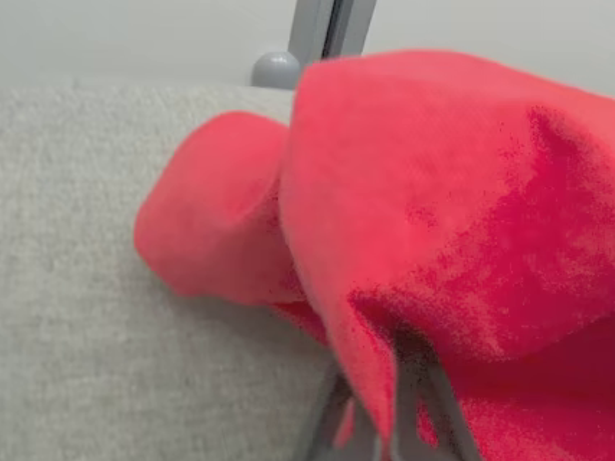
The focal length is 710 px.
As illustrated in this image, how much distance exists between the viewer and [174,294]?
187 millimetres

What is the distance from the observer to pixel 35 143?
239mm

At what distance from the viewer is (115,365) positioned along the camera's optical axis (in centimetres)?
16.8

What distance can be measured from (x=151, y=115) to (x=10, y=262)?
3.75 inches

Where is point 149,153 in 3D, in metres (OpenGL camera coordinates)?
(-0.051, 0.025, -0.244)

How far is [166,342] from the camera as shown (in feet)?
0.578

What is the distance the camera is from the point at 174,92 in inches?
11.51

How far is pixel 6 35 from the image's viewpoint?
0.552 metres

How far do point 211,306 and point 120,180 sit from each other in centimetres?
6.1

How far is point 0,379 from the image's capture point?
161 mm

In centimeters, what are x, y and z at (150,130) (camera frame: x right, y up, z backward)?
(-5.4, 3.4, -25.9)

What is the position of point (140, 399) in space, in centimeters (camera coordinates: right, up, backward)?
(-3.7, -3.9, -16.2)

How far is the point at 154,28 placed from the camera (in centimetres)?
56.7

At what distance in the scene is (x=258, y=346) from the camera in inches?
7.02
